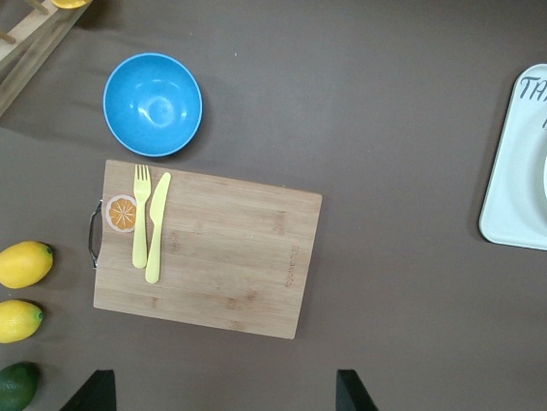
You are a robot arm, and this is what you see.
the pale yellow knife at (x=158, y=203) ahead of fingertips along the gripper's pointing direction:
410 mm
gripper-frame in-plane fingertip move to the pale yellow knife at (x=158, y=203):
130 mm to the left / 76 mm up
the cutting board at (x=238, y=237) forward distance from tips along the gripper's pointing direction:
419 mm
